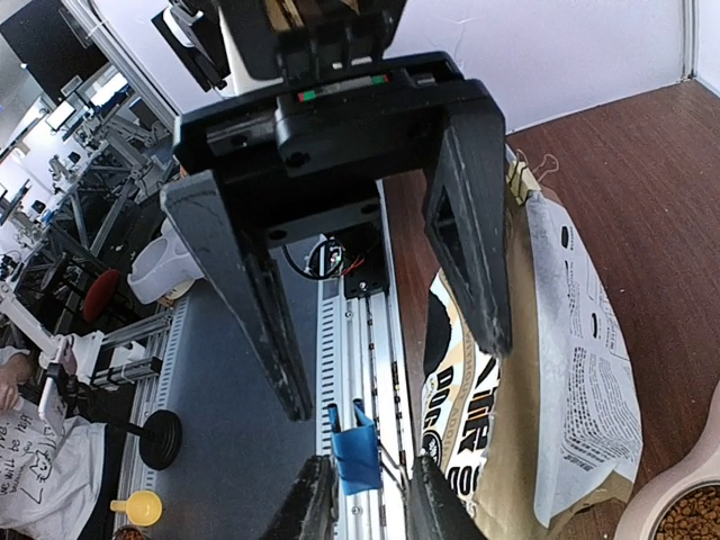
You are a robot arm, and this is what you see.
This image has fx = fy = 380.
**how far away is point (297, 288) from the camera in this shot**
63.3 centimeters.

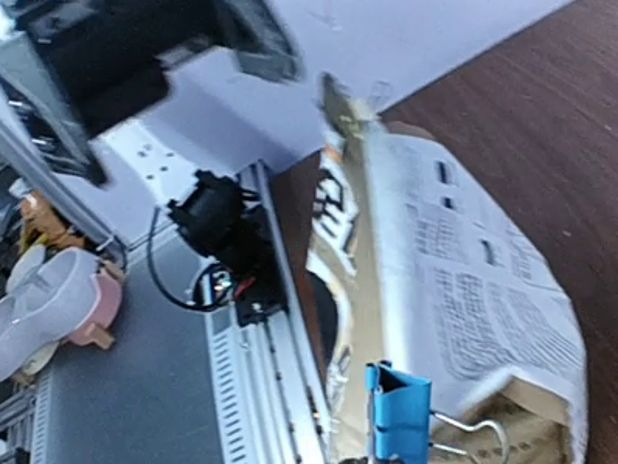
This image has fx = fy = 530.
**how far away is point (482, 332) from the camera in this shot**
26.4 centimeters.

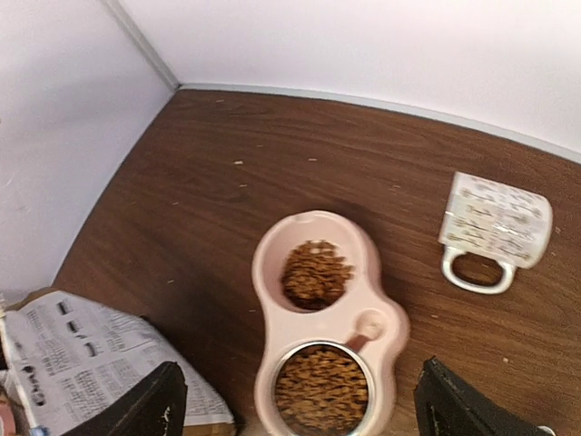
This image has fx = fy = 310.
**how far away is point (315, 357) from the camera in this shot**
32.2 centimeters.

